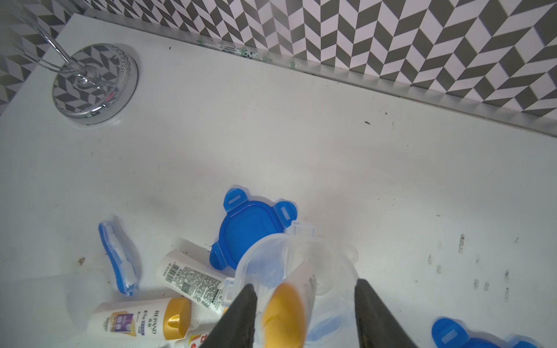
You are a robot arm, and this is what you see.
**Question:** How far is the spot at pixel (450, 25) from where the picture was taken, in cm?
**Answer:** 21 cm

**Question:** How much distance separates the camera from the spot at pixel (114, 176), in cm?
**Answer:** 31 cm

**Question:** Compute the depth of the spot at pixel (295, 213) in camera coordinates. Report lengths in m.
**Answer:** 0.26 m

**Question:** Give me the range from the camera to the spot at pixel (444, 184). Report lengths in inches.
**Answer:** 10 in

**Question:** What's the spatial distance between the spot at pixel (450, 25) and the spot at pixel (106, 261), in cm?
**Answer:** 52 cm

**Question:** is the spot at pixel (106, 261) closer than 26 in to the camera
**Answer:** yes

